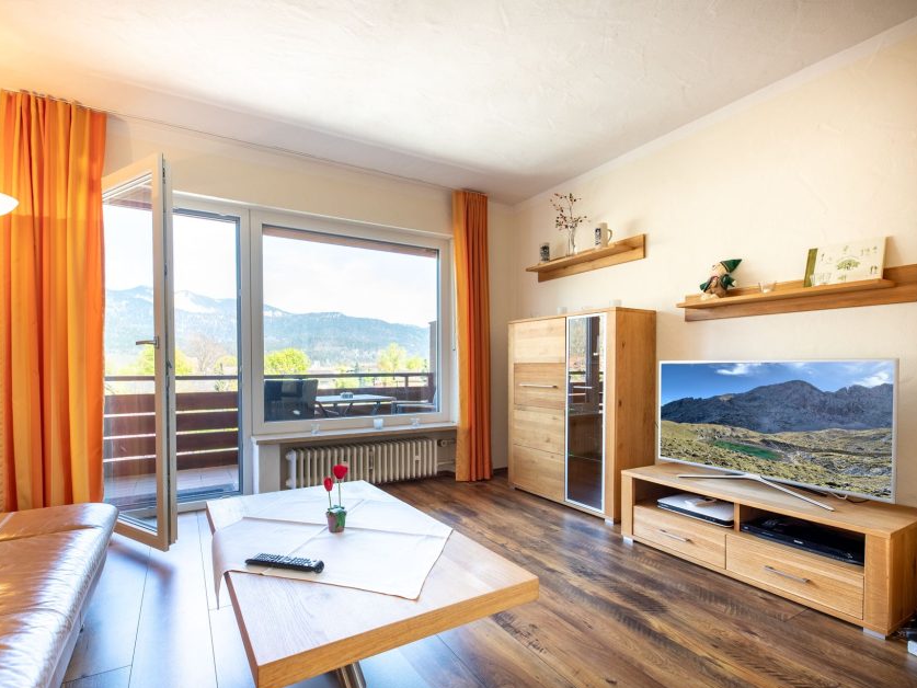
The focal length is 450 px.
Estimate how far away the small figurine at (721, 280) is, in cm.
260.0
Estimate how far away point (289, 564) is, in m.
1.286
